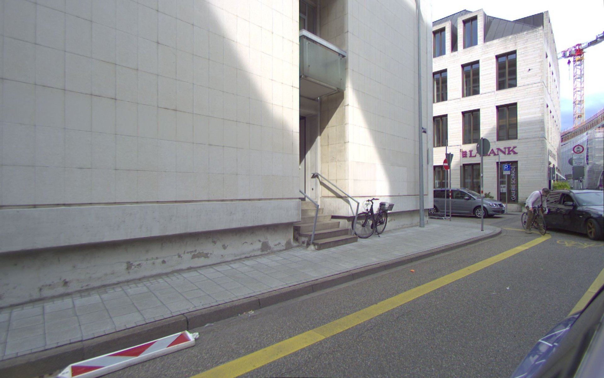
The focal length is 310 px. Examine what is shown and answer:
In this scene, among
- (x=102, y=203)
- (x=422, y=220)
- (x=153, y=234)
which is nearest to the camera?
(x=102, y=203)

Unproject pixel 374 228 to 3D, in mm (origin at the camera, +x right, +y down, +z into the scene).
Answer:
(2340, 1273, 9513)

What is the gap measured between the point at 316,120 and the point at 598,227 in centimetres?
887

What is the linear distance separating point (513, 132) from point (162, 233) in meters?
30.8

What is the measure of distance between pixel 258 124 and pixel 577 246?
863 centimetres

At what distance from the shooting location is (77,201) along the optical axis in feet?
14.2

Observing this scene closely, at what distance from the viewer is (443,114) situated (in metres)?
26.3

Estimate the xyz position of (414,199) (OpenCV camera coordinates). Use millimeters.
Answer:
(4303, 488, 11530)

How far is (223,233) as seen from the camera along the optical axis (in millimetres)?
6017

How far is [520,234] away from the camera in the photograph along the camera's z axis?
10.3m

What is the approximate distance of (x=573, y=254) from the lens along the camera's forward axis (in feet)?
23.3

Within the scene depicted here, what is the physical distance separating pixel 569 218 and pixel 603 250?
195 inches

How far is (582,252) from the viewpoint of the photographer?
7.19 m

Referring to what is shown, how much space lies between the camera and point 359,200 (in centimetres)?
907

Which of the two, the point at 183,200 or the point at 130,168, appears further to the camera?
the point at 183,200

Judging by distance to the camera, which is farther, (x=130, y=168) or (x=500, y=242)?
(x=500, y=242)

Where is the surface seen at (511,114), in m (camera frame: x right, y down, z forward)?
(17.81, -5.68, 26.04)

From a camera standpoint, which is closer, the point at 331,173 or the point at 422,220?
the point at 331,173

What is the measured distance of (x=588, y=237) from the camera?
9406 millimetres

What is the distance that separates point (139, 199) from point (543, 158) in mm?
25388

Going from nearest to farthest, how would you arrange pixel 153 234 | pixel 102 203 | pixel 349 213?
pixel 102 203
pixel 153 234
pixel 349 213

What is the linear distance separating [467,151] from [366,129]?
19052 millimetres

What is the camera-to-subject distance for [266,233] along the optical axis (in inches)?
269
